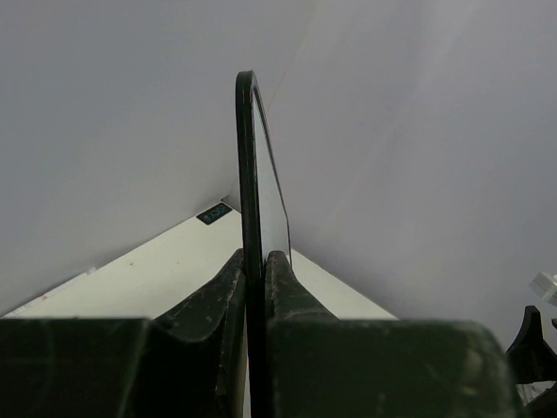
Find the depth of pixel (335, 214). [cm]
83.6
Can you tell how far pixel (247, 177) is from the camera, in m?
0.120
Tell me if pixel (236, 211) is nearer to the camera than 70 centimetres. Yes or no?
No
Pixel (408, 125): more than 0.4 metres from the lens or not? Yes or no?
Yes
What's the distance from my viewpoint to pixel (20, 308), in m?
0.456
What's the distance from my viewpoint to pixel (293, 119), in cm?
80.7
